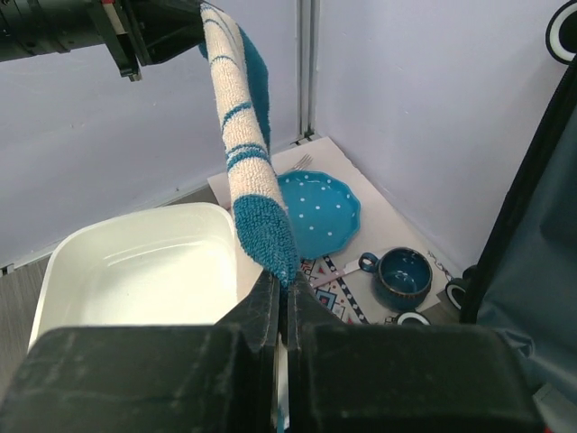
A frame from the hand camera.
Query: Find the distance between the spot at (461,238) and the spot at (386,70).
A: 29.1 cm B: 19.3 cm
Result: A
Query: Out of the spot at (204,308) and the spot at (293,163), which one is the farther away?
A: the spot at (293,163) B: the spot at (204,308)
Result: A
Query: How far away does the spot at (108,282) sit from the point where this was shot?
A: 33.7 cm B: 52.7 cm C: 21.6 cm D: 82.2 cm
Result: B
